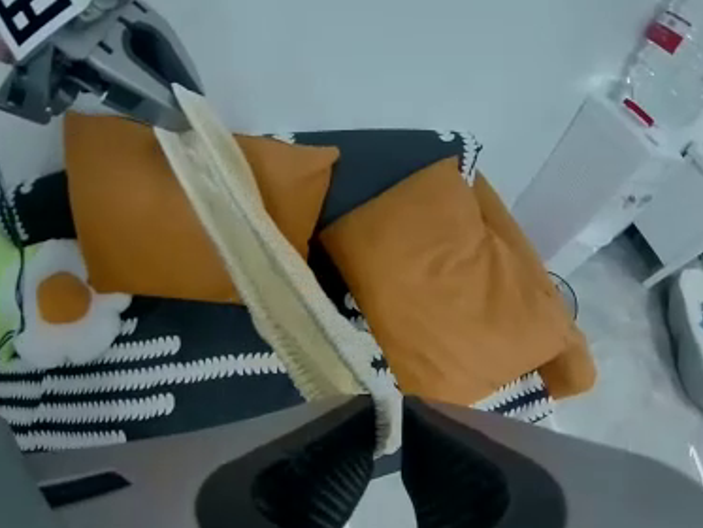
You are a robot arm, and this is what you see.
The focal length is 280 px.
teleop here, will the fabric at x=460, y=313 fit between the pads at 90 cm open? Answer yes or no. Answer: Yes
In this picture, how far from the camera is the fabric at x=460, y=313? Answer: 22.1 in
